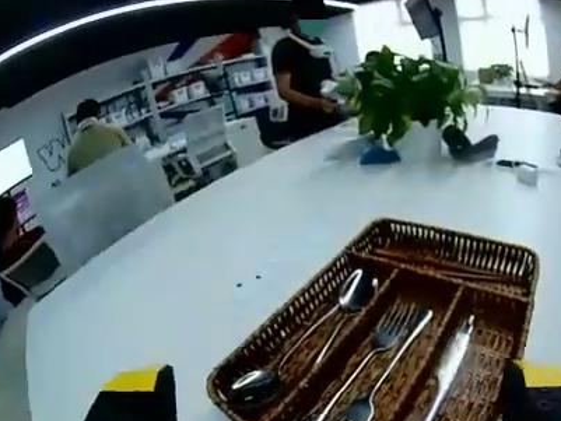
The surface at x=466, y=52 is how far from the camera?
3720 mm
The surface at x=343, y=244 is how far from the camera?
494 mm
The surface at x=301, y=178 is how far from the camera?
864 mm
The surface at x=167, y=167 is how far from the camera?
2989 mm
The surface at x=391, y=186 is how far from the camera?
656 mm
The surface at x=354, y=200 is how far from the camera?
636 mm
